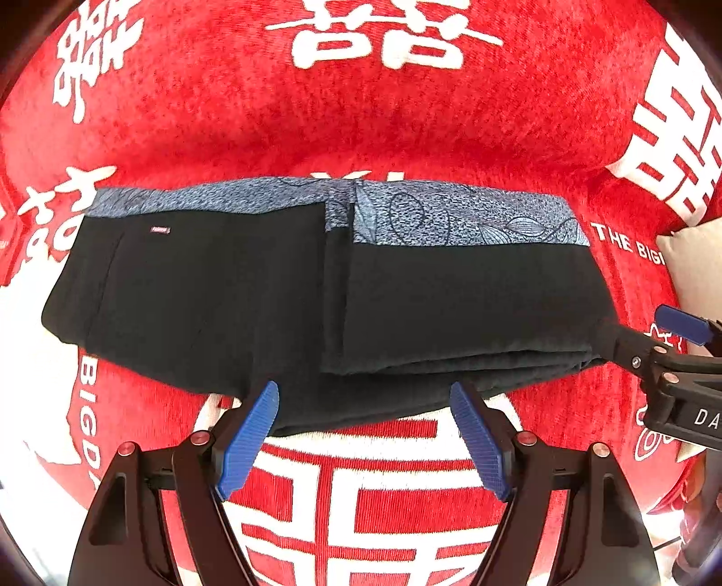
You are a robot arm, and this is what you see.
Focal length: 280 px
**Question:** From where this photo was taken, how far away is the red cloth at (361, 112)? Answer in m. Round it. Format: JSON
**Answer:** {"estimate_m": 0.21}

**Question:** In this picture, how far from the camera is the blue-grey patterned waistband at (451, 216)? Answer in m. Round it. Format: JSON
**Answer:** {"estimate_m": 0.18}

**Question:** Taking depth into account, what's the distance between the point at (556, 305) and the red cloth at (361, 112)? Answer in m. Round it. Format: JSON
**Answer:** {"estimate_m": 0.23}

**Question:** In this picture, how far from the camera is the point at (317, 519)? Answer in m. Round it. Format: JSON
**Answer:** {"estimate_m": 0.16}

